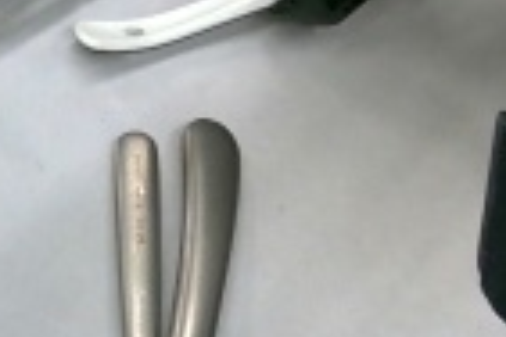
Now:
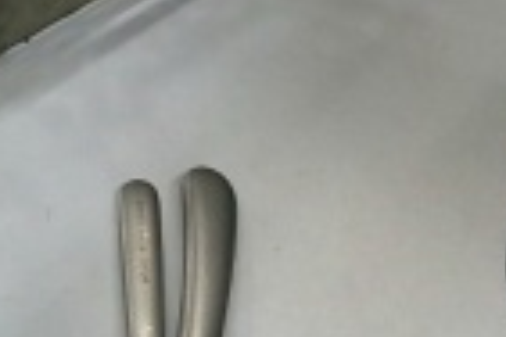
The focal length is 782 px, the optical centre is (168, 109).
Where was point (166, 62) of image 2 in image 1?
[169, 3]
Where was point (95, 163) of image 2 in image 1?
[90, 111]
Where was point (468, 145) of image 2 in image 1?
[485, 99]
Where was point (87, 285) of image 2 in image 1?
[80, 244]
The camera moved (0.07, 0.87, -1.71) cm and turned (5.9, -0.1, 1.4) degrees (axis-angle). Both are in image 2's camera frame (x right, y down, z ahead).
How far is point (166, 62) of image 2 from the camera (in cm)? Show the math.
In image 1: (169, 3)
Lens distortion: small
Corrected for the turn = (169, 3) rotated by (-5.9, 0.1, -1.4) degrees = (169, 84)
Parallax in y = 84 - 62 = 22 px
Pixels from centre = 84 - 109 = -25 px
Depth = (focal length * move down - pixels from centre * move ahead) / parallax = (782 * 0.87 - (-25) * (-1.71)) / 22 = (680.34 - 42.75) / 22 = 637.59 / 22 = 29.0 cm
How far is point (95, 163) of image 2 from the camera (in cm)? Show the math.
In image 1: (90, 111)
Lens distortion: small
Corrected for the turn = (90, 111) rotated by (-5.9, 0.1, -1.4) degrees = (92, 194)
Parallax in y = 194 - 163 = 31 px
Pixels from centre = 194 - 109 = 85 px
Depth = (focal length * move down - pixels from centre * move ahead) / parallax = (782 * 0.87 - 85 * (-1.71)) / 31 = (680.34 - (-145.35)) / 31 = 825.69 / 31 = 26.6 cm
